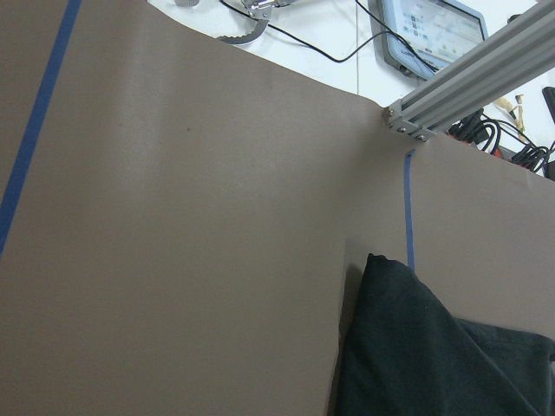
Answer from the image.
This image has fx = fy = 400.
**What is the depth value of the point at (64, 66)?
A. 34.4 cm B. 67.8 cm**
A.

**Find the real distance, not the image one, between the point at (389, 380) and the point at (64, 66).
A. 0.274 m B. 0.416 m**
B.

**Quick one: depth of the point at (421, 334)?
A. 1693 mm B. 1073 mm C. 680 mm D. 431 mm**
D.

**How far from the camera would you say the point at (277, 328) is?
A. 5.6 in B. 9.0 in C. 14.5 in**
C.

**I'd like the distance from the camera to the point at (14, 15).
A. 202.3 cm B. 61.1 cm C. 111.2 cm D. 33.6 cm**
D.

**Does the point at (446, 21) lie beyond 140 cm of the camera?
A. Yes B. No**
B.

